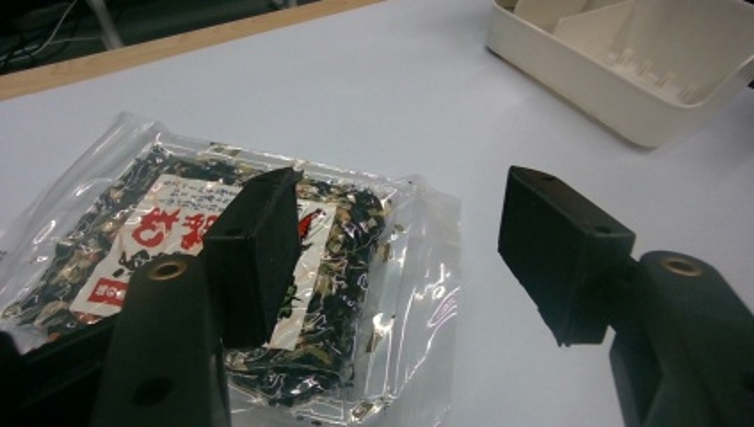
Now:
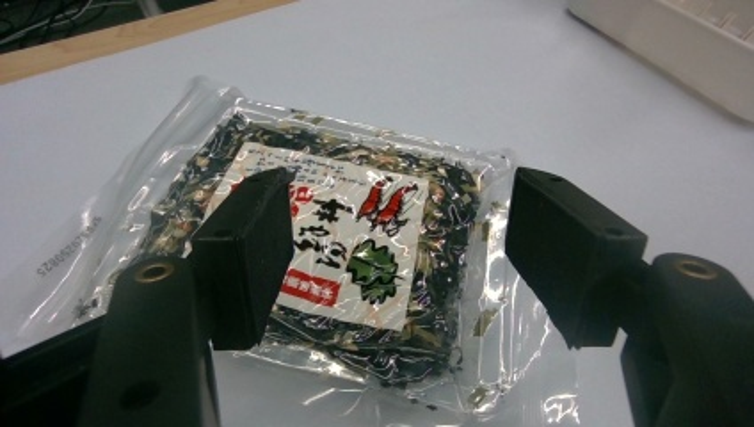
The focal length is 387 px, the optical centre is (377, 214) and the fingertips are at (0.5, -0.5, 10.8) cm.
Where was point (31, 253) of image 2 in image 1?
out of view
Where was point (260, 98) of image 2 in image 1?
[181, 133]
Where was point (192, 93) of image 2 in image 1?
[116, 128]
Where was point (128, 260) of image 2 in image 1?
[28, 292]
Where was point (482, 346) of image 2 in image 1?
[372, 362]
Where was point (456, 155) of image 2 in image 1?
[366, 182]
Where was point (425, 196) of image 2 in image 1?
[332, 221]
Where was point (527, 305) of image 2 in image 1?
[419, 322]
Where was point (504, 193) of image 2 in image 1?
[407, 216]
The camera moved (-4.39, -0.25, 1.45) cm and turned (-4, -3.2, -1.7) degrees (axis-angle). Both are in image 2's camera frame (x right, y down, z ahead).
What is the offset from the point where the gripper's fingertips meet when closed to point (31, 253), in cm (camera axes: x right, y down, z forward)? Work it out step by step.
Same point in image 1: out of view, so can't triangulate
Estimated depth ≈ 20.6 cm
Right of the camera ≈ -18.6 cm
Down from the camera ≈ 2.1 cm
Offset = (right, down, depth) - fingertips = (-18.6, 2.1, 20.6) - (0.5, -0.5, 10.8) = (-19.1, 2.6, 9.8) cm
Between the fingers? no
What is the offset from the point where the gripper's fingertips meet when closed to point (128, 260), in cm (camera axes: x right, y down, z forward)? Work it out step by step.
Same point in image 1: (28, 292)
Lens distortion: small
With the camera's turn undone = (28, 292) rotated by (4, 3.2, 1.7) degrees = (67, 252)
Disparity in x = 67 - 128 = -61 px
Pixels from centre = 67 - 377 = -310 px
Depth = (focal length × move right - pixels from centre × move ahead) / disparity = (387 × (-4.39) - (-310) × 1.45) / (-61) = (-1698.93 - (-449.5)) / (-61) = -1249.43 / (-61) = 20.5 cm
Right of the camera = (x - centre x) × depth / focal length = (128 - 377) × 20.5 / 387 = -13.2 cm
Down from the camera = (y - centre y) × depth / focal length = (260 - 214) × 20.5 / 387 = 2.4 cm
Offset = (right, down, depth) - fingertips = (-13.2, 2.4, 20.5) - (0.5, -0.5, 10.8) = (-13.7, 2.9, 9.7) cm
Between the fingers? no
